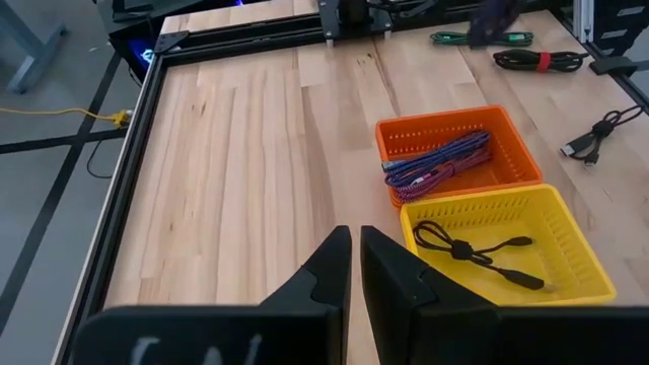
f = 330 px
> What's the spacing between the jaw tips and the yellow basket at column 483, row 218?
28.9 cm
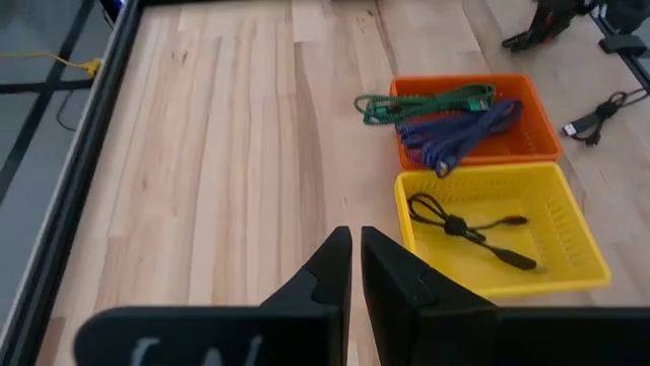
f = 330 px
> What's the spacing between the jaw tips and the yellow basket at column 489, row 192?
27.3 cm
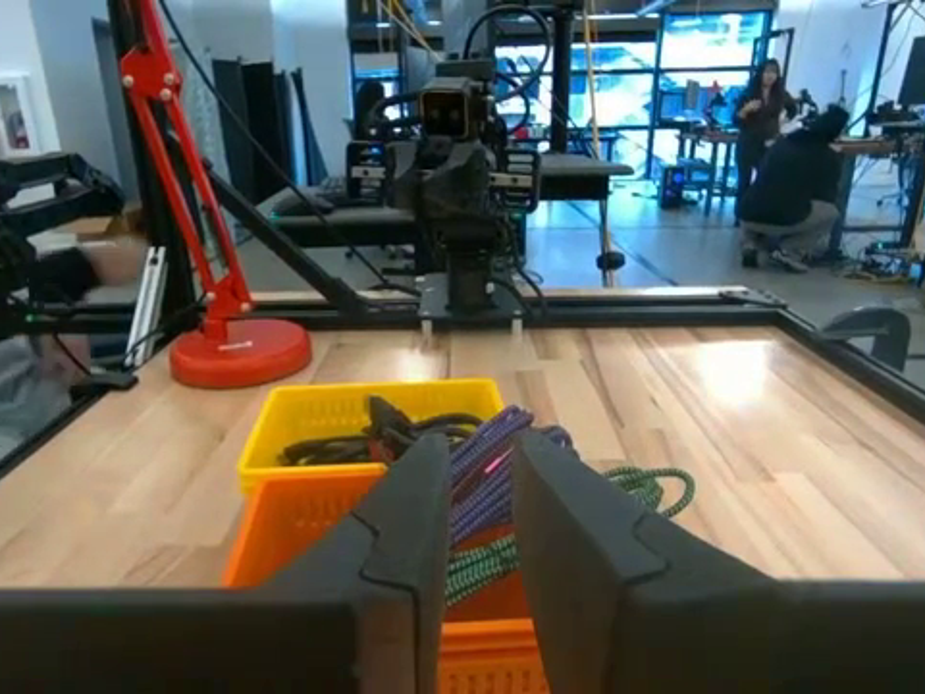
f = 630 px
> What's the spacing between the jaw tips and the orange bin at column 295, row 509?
23.6 cm
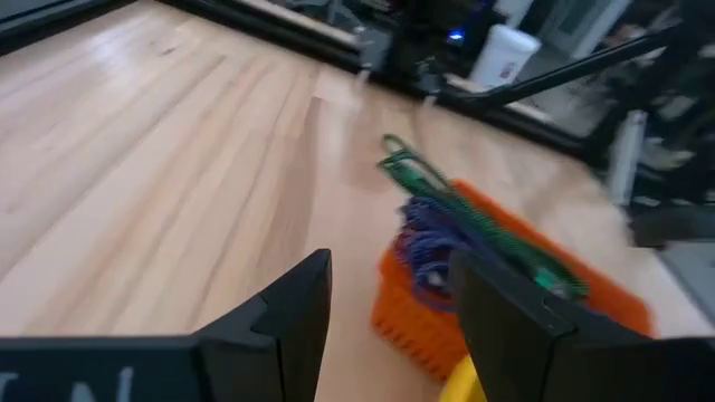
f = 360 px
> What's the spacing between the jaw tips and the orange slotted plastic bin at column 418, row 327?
11.8 cm
